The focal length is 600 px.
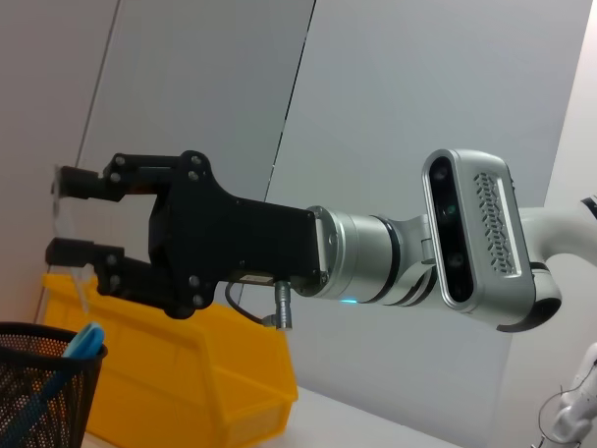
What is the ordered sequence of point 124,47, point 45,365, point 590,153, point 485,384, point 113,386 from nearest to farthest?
point 45,365 < point 113,386 < point 124,47 < point 485,384 < point 590,153

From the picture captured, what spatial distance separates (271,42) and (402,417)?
0.560 metres

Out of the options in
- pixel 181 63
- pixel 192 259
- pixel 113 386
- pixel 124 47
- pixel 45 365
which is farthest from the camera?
pixel 181 63

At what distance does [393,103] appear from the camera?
0.892 meters

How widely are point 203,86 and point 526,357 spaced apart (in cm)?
196.2

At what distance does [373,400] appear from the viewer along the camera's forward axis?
0.856 meters

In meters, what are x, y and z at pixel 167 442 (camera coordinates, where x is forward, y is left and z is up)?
(0.482, 0.105, -0.175)

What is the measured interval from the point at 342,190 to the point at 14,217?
0.497m

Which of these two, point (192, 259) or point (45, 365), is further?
point (45, 365)

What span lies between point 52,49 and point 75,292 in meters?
0.213

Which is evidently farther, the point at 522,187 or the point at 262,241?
the point at 522,187

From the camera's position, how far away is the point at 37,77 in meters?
0.516

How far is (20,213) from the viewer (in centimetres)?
53.2

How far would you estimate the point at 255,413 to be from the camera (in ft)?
1.643

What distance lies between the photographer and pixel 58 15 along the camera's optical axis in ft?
1.708

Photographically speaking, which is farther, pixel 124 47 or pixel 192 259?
pixel 124 47

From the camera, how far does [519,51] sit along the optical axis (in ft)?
2.752

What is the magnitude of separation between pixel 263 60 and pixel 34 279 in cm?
45.1

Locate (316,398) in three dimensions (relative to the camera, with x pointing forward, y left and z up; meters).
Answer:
(0.827, -0.025, -0.240)

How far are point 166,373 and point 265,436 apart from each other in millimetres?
114

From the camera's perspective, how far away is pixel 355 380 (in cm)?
86.8

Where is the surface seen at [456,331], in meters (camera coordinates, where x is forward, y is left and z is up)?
(0.828, -0.216, -0.148)

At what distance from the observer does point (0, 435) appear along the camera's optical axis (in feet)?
1.161
